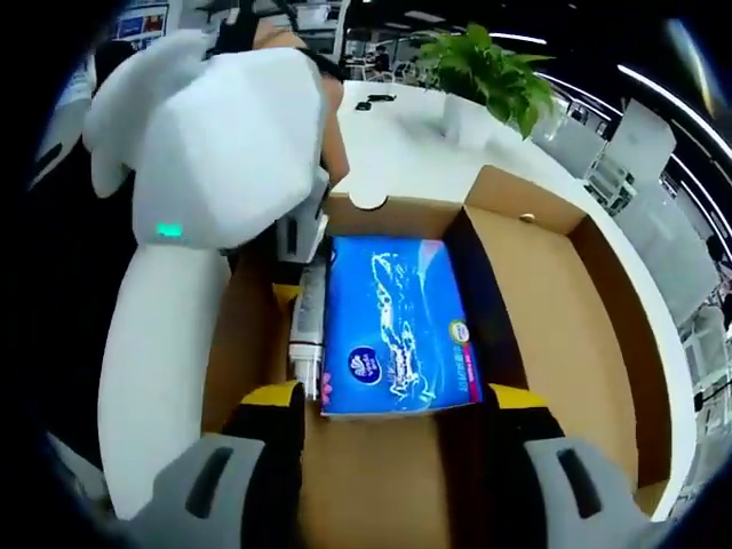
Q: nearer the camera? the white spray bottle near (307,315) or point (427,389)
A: point (427,389)
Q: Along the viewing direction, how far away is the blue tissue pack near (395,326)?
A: around 14.5 centimetres
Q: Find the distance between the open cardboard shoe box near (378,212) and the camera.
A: around 17.9 centimetres
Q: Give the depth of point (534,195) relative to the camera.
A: around 17.3 centimetres
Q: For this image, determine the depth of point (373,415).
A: around 11.9 centimetres
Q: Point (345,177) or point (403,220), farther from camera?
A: point (345,177)
